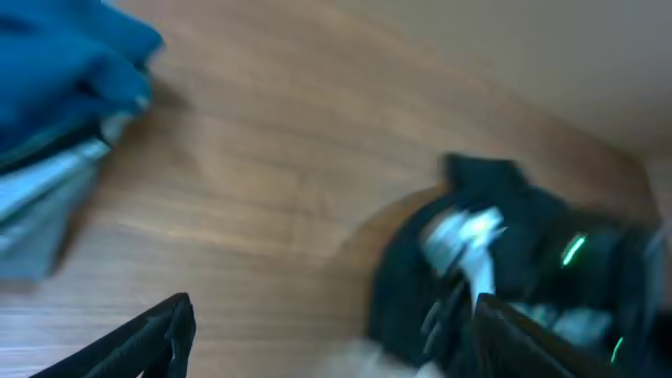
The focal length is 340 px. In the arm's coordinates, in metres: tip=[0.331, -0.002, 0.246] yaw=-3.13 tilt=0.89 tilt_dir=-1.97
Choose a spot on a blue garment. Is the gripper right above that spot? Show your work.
Blue garment: at (76, 46)
Spot straight below the gripper: (209, 308)
Gap right in the picture ≈ -0.106 m
Gap up in the picture ≈ 0.134 m
Picture right, in the arm's axes = (cos(yaw), sin(yaw)) = (cos(-3.13), sin(-3.13)) = (-1.000, -0.012)
Picture up, in the arm's axes = (-sin(yaw), cos(yaw)) = (0.012, -1.000)
Move = gap right * picture right + gap up * picture up = -0.106 * (-1.000, -0.012) + 0.134 * (0.012, -1.000) = (0.108, -0.133) m
Target = tip + move = (0.331, -0.002) + (0.108, -0.133) = (0.439, -0.135) m
Length of the move = sqrt(0.108^2 + (-0.133)^2) = 0.171 m
Lined up (within 0.02 m)? 0.171 >= 0.02, so no
